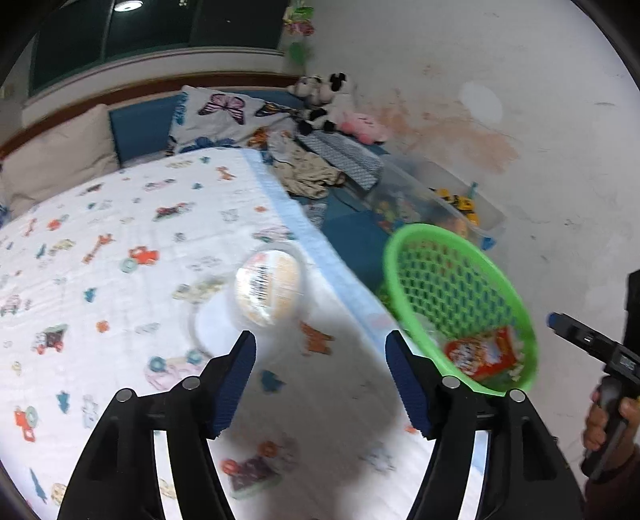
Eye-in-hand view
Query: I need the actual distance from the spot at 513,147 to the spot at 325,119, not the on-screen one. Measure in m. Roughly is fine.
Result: 0.83m
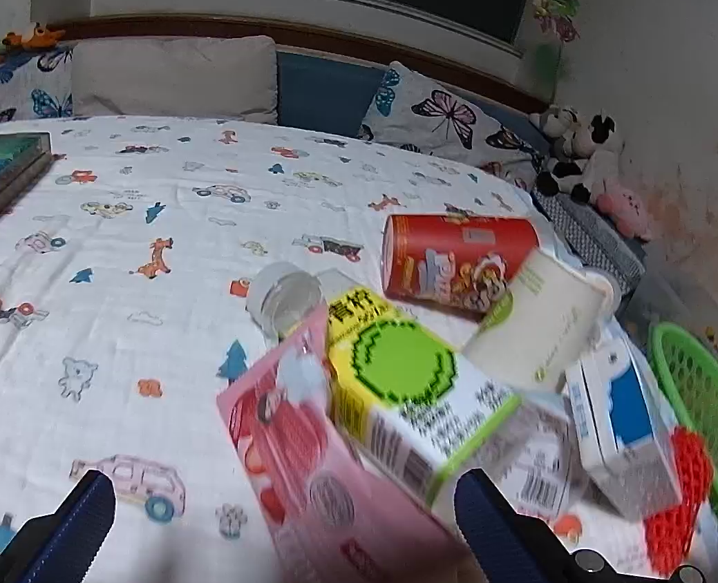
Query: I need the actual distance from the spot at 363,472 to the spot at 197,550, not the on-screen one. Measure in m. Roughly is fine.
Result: 0.08m
